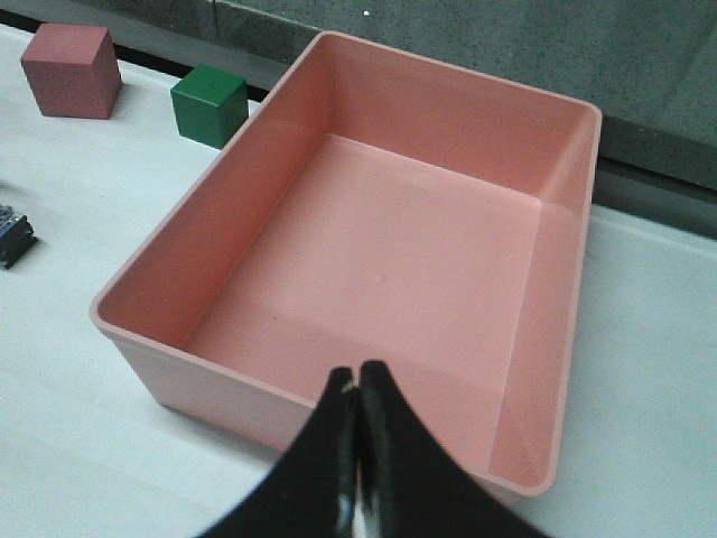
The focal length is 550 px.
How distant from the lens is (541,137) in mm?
462

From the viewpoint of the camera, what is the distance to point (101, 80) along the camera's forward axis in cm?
49.6

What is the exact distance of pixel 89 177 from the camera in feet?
1.536

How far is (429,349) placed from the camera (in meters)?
0.393

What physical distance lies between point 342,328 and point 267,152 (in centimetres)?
14.3

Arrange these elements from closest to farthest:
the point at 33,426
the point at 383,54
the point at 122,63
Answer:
the point at 33,426 < the point at 383,54 < the point at 122,63

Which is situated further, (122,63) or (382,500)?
(122,63)

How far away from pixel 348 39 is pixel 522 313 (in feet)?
0.853

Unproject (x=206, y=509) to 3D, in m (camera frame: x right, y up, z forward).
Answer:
(-0.084, -0.144, 0.317)

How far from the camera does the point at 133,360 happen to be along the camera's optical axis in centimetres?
29.6

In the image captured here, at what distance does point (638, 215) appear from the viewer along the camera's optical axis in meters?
0.508

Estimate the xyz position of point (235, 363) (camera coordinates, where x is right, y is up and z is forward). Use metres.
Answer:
(-0.080, -0.072, 0.371)

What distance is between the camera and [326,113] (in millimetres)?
509

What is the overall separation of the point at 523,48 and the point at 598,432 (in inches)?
12.84

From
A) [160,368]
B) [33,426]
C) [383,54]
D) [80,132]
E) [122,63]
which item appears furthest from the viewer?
[122,63]

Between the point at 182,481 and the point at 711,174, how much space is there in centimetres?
45.1

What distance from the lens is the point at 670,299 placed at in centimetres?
44.8

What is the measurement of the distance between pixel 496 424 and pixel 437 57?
0.979ft

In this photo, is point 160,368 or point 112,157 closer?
point 160,368

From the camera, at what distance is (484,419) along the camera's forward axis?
1.193 feet

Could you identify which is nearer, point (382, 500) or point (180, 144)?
point (382, 500)

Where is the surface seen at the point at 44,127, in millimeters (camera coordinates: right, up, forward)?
(-279, 116, 500)

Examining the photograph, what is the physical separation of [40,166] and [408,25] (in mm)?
341
